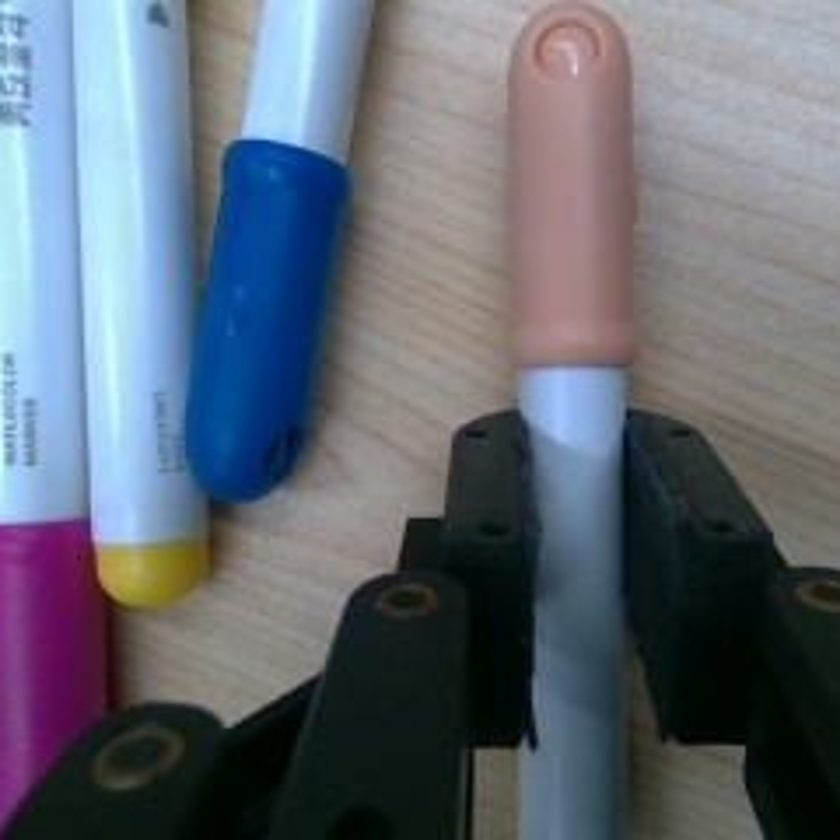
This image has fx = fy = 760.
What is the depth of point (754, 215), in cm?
10.9
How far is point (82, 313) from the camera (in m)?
0.105
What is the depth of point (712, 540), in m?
0.067
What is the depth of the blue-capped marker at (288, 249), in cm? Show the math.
Physical size ≈ 1.5 cm
Endpoints: (216, 238), (333, 256)
Size in pixels = sqrt((333 - 216)^2 + (256 - 238)^2) = 118 px
Distance = focal length * physical size / size in pixels = 760 * 1.5 / 118 = 9.7 cm
